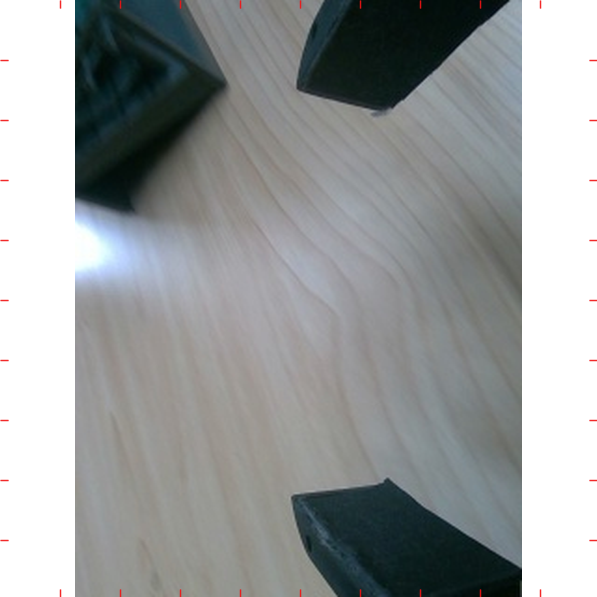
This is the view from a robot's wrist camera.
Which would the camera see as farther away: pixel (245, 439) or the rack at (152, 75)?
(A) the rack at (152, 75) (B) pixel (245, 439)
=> (A) the rack at (152, 75)
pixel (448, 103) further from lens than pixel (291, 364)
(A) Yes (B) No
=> (B) No
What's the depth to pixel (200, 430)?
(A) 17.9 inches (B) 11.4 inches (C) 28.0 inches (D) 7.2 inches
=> (D) 7.2 inches
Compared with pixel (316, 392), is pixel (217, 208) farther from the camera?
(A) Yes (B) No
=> (A) Yes
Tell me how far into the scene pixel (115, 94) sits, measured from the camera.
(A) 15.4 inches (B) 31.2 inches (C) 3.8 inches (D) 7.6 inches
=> (D) 7.6 inches
